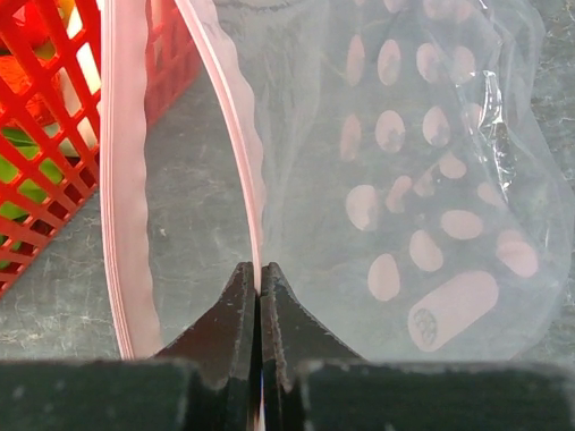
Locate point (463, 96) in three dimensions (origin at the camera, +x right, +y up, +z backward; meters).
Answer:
(0.138, 0.093, -0.392)

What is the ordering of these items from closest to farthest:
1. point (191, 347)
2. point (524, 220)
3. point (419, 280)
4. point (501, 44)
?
point (191, 347)
point (419, 280)
point (524, 220)
point (501, 44)

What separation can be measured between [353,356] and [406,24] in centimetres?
35.9

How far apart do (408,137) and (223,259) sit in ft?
0.538

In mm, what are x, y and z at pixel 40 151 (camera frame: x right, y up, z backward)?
(-122, 32, -235)

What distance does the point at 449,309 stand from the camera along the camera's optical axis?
35.2cm

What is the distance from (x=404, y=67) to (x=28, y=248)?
11.73 inches

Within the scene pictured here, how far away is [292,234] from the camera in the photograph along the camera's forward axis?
0.336 meters

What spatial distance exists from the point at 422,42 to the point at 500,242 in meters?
0.165

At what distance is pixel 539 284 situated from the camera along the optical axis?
369 millimetres

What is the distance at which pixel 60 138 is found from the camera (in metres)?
0.241

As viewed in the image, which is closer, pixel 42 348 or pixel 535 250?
pixel 42 348

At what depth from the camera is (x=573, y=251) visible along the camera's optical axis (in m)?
0.379

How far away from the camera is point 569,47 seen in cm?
42.7

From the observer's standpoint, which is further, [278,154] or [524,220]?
[524,220]

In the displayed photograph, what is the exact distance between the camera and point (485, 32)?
0.411 m

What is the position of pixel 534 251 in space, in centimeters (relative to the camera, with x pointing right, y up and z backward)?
(18.4, -2.7, -37.4)

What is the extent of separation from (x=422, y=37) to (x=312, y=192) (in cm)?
15.7

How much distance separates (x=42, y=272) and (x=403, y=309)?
0.250 m

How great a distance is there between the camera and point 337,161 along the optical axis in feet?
1.156

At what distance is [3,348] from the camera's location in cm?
31.1

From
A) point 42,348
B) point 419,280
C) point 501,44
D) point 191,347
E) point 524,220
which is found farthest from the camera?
point 501,44

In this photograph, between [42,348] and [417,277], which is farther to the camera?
[417,277]
